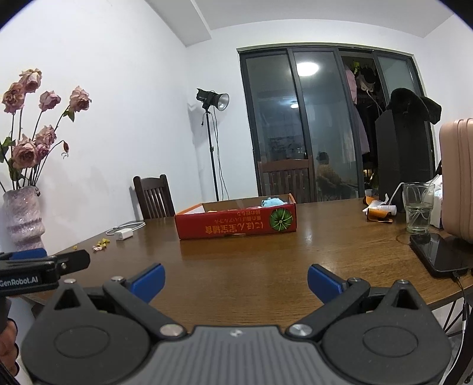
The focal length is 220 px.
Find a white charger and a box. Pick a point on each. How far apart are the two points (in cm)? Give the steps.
White charger: pixel (120, 234), depth ~ 66.9 cm
Box: pixel (237, 217), depth ~ 55.5 cm
Gap across the image ~ 39.9 cm
Depth gap = 66.9 - 55.5 = 11.4 cm
Total distance = sqrt(gap across the image**2 + depth gap**2) = sqrt(39.9**2 + 11.4**2) = 41.5 cm
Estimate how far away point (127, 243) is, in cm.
62.9
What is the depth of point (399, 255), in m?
0.296
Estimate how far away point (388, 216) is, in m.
0.510
